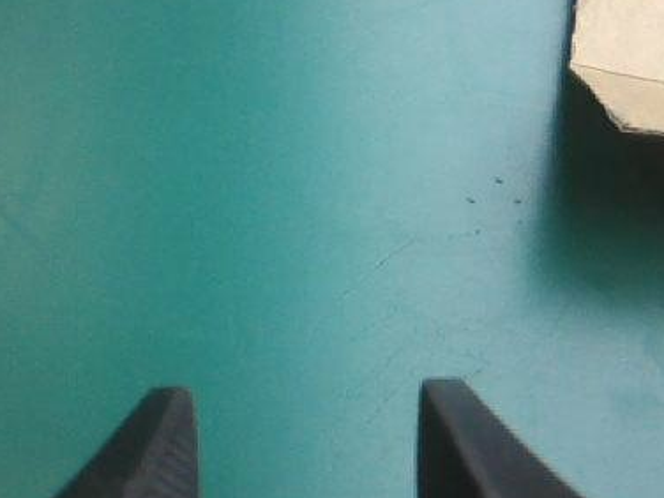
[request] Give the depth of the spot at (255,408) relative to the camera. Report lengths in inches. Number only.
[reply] 10.8
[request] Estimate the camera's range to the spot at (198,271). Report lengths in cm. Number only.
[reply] 29.3
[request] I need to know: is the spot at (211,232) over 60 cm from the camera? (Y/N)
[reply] N.
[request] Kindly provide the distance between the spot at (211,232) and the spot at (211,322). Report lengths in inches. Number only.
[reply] 1.3
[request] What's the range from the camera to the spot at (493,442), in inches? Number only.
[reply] 3.9
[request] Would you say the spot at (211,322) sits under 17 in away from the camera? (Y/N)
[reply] Y.
